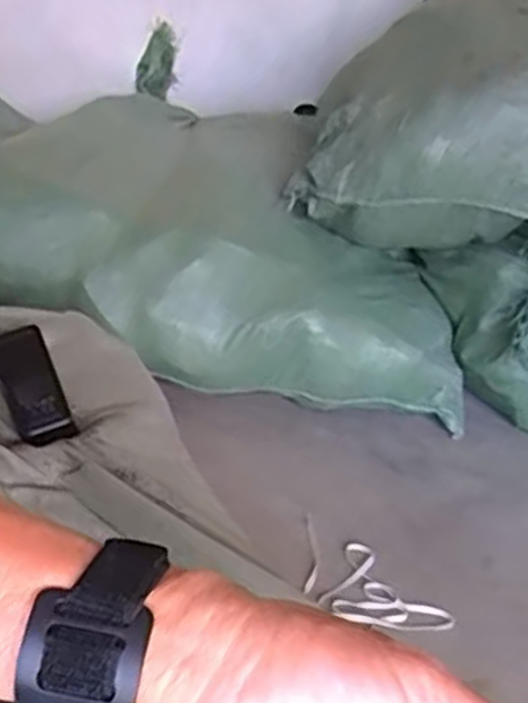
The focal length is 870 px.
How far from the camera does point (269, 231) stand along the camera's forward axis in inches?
59.17

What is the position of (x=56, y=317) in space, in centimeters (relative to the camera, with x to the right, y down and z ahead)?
(-23.3, -3.5, 98.4)

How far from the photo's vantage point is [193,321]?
132.5cm

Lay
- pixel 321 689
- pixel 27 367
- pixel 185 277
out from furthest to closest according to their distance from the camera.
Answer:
pixel 185 277 → pixel 27 367 → pixel 321 689

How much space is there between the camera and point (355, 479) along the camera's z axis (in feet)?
4.24

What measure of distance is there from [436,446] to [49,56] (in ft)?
4.83

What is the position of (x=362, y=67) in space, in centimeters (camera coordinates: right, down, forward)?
(15.3, -43.6, 142.7)

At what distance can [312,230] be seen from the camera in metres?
1.52

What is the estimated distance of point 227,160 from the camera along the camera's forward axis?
5.589 feet

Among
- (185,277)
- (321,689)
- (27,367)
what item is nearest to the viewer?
(321,689)

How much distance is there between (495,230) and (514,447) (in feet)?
1.17

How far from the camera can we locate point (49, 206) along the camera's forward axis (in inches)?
55.38

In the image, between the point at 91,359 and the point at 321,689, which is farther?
the point at 91,359

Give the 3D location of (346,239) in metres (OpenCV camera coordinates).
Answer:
(0.140, -0.185, 1.510)

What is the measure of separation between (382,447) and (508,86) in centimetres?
55.9

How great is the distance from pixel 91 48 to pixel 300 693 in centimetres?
220.5

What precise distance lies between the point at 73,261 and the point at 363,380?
0.48 m

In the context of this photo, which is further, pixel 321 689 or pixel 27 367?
pixel 27 367

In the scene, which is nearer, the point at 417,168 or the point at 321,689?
the point at 321,689

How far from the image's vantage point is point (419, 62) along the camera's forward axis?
148.0 cm

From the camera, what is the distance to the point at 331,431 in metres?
1.36

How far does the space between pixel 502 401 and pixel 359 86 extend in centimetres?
55.7

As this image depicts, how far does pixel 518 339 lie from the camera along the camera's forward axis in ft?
4.19
